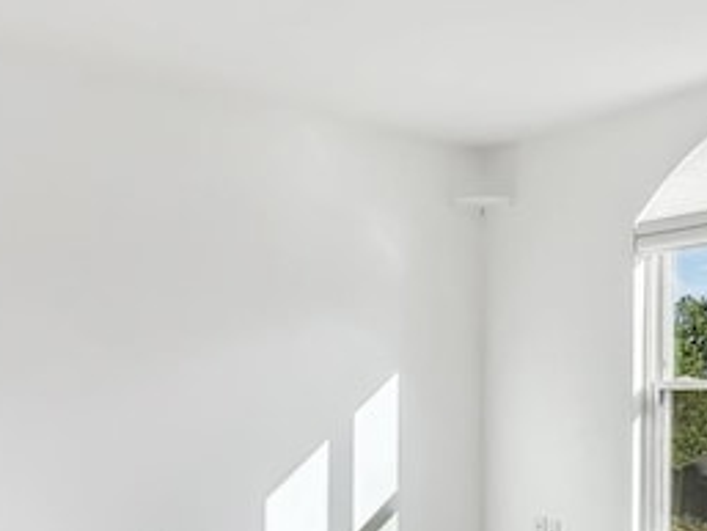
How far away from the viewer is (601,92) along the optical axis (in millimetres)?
4507

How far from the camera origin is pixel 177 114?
4.53 meters

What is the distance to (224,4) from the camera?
3594mm

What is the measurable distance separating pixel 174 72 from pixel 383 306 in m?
1.56

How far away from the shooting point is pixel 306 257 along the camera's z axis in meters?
4.88

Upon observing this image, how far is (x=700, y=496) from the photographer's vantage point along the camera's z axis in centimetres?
449

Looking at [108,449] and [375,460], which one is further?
[375,460]

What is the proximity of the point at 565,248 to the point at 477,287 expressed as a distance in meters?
0.61

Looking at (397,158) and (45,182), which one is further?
(397,158)

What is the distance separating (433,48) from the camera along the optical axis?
400 centimetres

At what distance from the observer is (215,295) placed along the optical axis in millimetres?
4561

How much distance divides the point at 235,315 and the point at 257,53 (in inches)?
46.2

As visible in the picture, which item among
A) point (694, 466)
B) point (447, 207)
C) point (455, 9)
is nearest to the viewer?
point (455, 9)

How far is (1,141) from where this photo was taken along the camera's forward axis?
408cm

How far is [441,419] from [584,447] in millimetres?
794

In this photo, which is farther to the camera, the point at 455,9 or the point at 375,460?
the point at 375,460

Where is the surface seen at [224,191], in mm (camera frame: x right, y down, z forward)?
(-571, -319, 4632)

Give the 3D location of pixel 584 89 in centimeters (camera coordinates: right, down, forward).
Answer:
(100, -75, 447)

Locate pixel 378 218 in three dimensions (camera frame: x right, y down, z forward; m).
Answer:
(0.13, -0.22, 5.16)

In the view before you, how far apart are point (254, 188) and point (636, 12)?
6.20ft

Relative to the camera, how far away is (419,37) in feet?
12.7

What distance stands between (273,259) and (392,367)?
0.86 meters

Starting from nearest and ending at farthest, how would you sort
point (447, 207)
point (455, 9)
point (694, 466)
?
point (455, 9)
point (694, 466)
point (447, 207)
